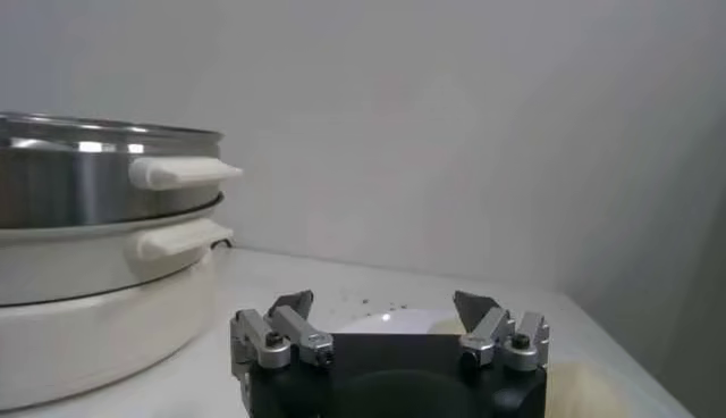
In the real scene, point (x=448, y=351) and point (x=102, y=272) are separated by 26.9 centimetres, point to point.
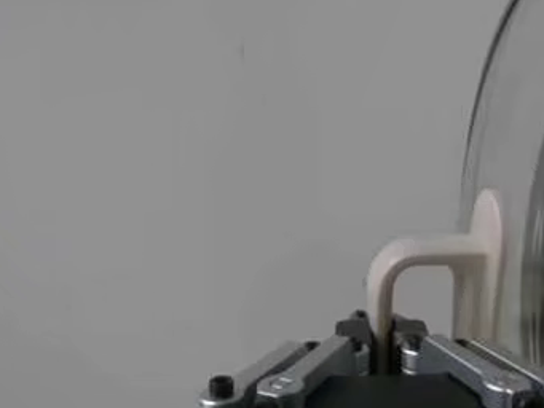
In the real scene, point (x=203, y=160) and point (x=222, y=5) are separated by 15.5 centimetres, point to point.
